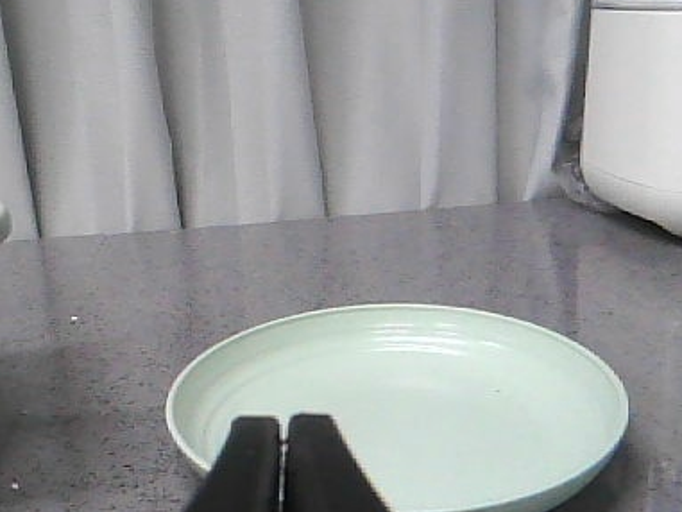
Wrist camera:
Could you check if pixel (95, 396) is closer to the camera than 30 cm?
no
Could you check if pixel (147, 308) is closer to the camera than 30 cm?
no
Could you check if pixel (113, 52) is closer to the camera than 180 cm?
yes
